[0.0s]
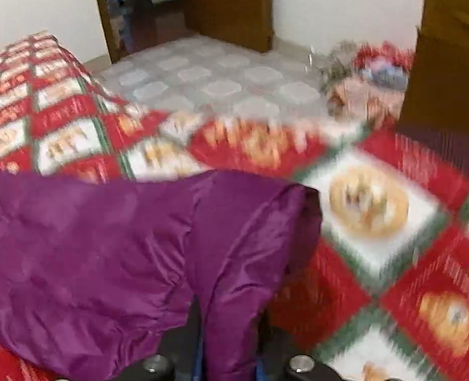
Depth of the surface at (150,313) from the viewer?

162 mm

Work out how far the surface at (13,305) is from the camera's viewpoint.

172 mm

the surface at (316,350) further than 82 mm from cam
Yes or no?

Yes

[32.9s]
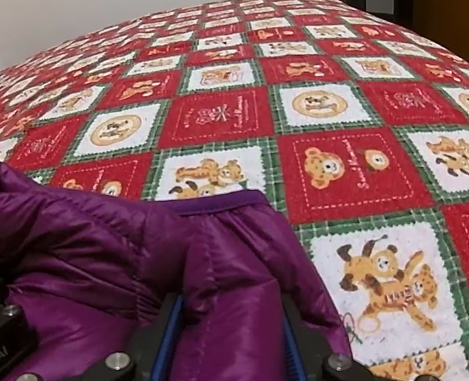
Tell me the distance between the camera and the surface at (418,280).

121 mm

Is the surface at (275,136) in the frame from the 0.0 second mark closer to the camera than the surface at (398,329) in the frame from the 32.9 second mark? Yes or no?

No

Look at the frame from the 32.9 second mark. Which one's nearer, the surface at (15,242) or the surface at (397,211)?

The surface at (15,242)

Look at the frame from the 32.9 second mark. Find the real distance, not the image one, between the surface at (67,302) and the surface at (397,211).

180 mm

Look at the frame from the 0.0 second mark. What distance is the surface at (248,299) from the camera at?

83 mm

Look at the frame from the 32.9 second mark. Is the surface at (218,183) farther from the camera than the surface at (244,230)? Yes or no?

Yes

